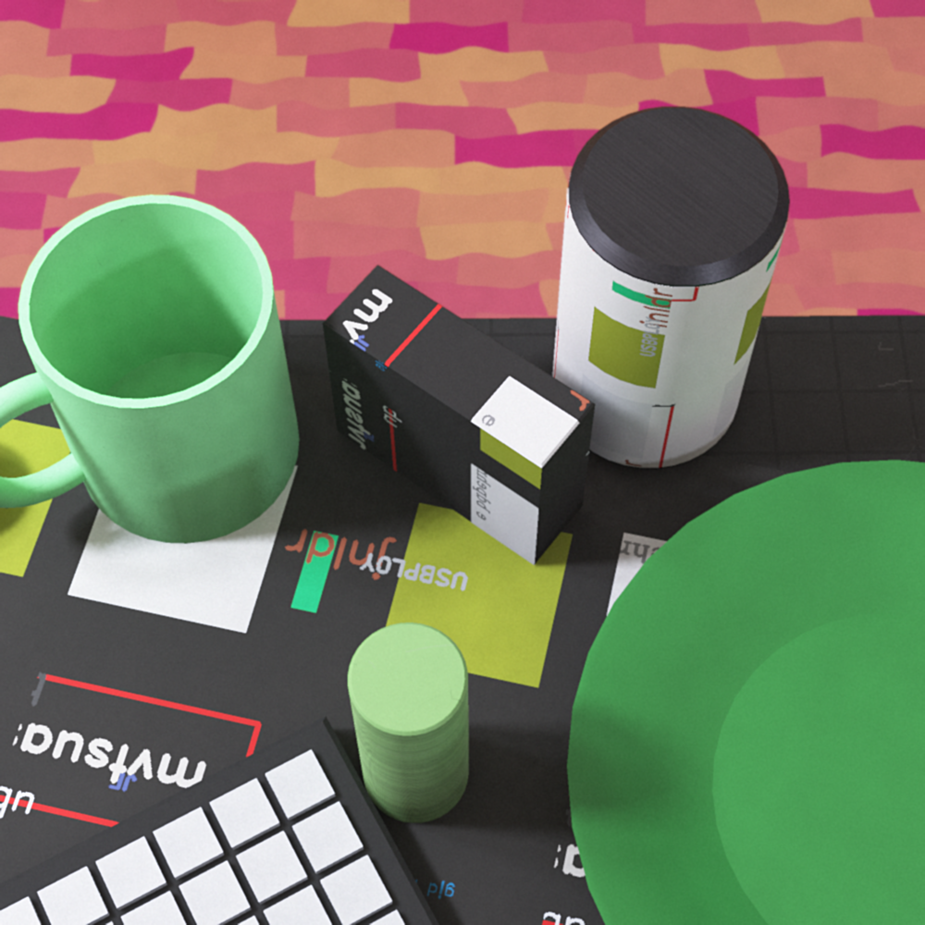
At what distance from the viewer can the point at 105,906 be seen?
1.743ft

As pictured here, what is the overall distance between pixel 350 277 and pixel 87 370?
33.91 inches

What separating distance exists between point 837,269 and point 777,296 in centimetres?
5.8

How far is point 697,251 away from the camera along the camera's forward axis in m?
0.511

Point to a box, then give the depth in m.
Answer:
[458,413], 0.545 m

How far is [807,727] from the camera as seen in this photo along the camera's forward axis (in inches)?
22.33

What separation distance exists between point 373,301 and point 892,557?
0.631 feet

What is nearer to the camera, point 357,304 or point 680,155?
point 680,155

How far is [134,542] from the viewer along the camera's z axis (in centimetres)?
60.3

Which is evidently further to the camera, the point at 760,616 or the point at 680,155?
the point at 760,616

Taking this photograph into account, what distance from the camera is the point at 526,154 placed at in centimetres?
151.6

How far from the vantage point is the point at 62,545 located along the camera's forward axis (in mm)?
603

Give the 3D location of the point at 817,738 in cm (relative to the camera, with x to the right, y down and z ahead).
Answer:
(11.4, 8.8, 56.5)

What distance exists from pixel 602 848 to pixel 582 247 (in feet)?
0.591

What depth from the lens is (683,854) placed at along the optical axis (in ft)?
1.781

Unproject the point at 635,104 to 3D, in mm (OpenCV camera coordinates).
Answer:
(152, -313, 1542)

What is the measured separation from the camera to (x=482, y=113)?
153.7cm

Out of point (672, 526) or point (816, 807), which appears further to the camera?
point (672, 526)
